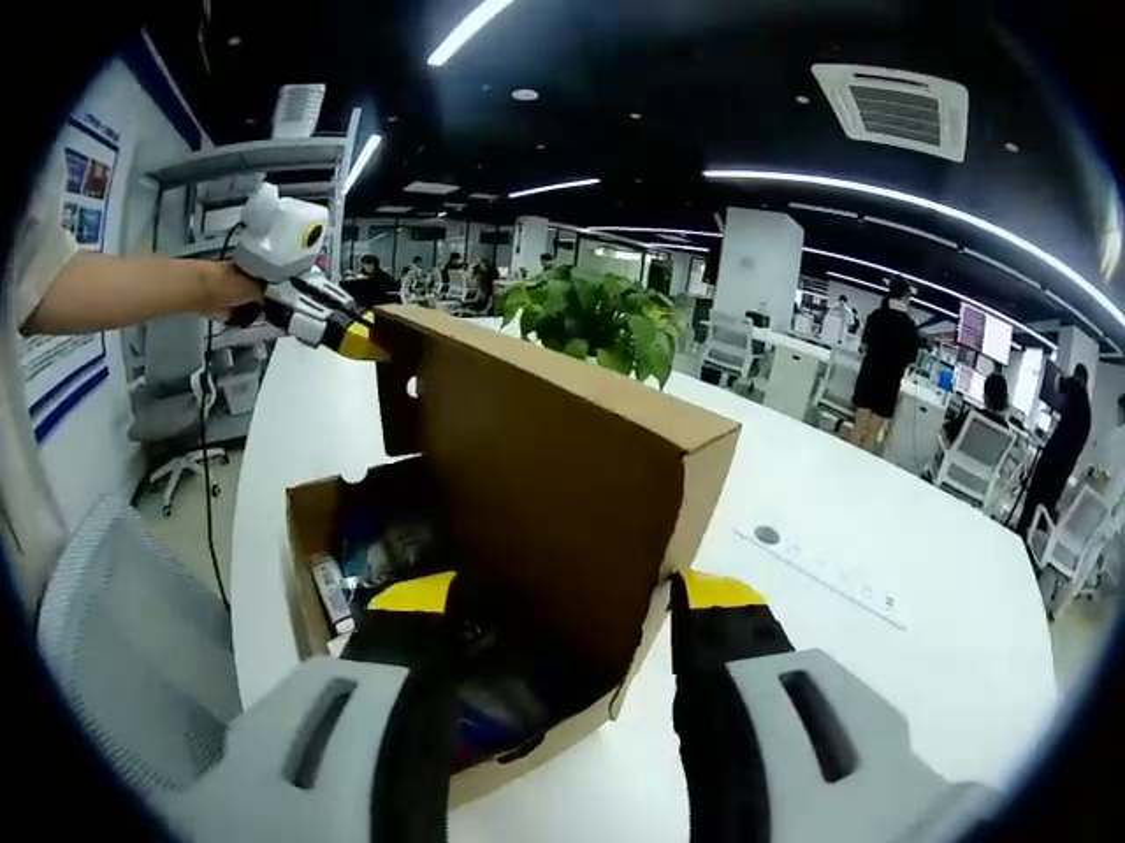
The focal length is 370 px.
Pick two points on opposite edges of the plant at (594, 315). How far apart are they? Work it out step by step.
Actual size ≈ 33.4 cm
Opposite edges: (512, 287), (675, 343)
Apparent size = √((675 - 512)² + (343 - 287)²) = 172 px
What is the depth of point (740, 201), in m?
4.416
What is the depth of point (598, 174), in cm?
437.6
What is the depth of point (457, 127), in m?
3.064
